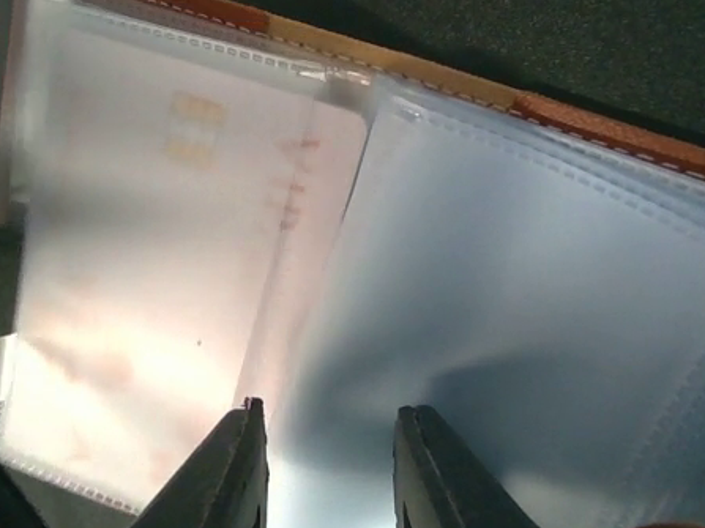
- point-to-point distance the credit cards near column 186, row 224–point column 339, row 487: 2.0 inches.
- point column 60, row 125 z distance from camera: 4.0 inches.
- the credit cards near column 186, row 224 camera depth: 4.0 inches.
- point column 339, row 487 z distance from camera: 4.1 inches.
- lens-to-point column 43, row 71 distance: 3.9 inches.
